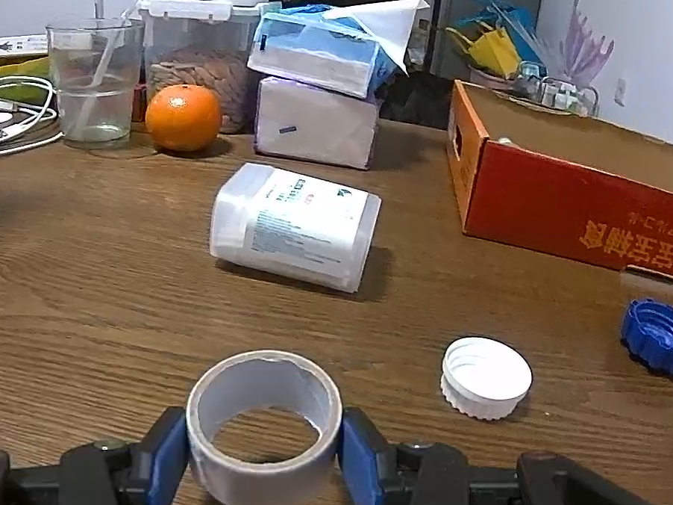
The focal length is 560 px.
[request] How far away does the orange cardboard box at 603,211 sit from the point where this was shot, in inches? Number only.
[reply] 13.2
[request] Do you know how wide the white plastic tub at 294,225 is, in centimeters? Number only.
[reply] 8.4
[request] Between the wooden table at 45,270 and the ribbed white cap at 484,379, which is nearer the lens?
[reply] ribbed white cap
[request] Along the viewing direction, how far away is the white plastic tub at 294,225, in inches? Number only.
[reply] 11.1
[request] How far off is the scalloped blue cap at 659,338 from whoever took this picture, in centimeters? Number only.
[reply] 24.9
